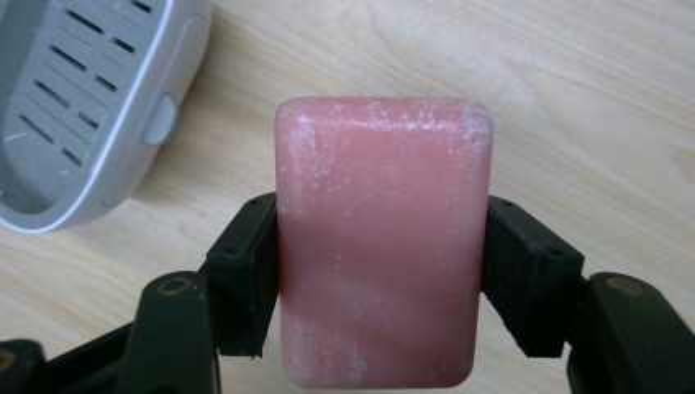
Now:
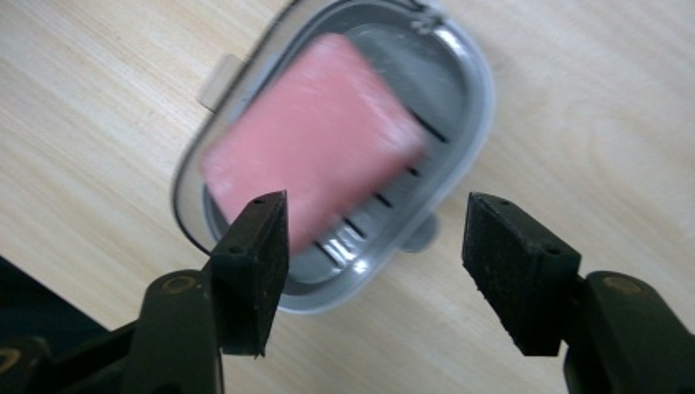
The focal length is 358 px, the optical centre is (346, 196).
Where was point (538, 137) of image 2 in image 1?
[320, 25]
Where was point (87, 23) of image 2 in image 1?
out of view
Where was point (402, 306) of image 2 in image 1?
hidden
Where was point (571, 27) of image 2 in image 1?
out of view
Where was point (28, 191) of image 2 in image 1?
out of view
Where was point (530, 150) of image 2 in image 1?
[316, 41]
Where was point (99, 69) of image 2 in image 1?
out of view
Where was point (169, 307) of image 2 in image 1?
on the gripper
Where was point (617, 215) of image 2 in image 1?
[422, 90]
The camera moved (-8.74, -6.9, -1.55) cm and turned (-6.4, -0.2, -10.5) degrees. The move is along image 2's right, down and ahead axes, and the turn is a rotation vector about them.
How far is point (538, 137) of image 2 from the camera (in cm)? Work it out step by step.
Same point in image 1: (320, 25)
Lens distortion: small
Corrected for the turn = (320, 25) rotated by (6.4, 0.2, 10.5) degrees = (357, -29)
Shift in x = 357 - 538 = -181 px
Pixels from centre = 357 - 346 = 11 px
Depth = (focal length × move right - pixels from centre × move ahead) / shift = (358 × (-8.74) - 11 × (-1.55)) / (-181) = (-3128.92 - (-17.05)) / (-181) = -3111.87 / (-181) = 17.2 cm
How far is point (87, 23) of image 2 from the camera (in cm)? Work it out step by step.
Same point in image 1: out of view, so can't triangulate
Depth by eye ≈ 18.2 cm
